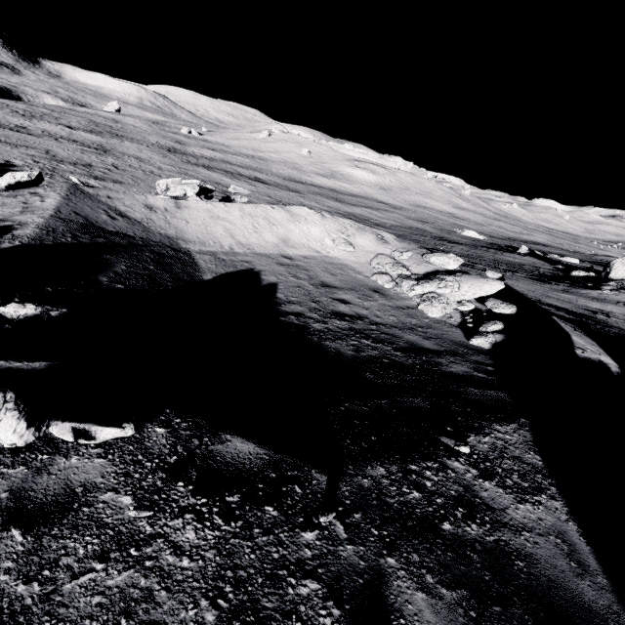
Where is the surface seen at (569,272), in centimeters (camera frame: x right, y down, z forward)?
(2810, -432, 3412)

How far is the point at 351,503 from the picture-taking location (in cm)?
286

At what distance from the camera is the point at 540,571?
272 cm

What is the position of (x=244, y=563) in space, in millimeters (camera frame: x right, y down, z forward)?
(-497, 1840, 2287)

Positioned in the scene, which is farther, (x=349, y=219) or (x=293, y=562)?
(x=349, y=219)

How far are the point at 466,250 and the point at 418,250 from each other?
31693 mm

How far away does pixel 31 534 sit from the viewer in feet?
7.33

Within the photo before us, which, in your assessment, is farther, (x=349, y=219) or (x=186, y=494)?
(x=349, y=219)

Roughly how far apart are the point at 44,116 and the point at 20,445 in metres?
99.0

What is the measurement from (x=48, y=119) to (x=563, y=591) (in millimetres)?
98121

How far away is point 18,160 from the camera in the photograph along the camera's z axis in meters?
33.8

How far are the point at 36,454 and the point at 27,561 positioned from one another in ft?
3.05

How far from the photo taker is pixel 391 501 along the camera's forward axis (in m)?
2.98

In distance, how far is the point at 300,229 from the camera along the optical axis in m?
14.7

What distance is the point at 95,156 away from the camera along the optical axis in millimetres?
45469

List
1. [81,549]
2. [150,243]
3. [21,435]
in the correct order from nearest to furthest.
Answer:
[81,549]
[21,435]
[150,243]

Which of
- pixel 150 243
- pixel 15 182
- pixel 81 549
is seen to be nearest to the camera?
pixel 81 549

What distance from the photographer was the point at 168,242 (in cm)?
1082

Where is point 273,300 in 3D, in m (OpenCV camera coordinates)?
(-1.04, -0.33, 8.41)

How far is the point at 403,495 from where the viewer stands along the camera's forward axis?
3074mm

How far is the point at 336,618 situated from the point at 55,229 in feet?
32.8

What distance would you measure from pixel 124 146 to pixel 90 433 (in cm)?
7431

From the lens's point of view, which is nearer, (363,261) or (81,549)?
(81,549)
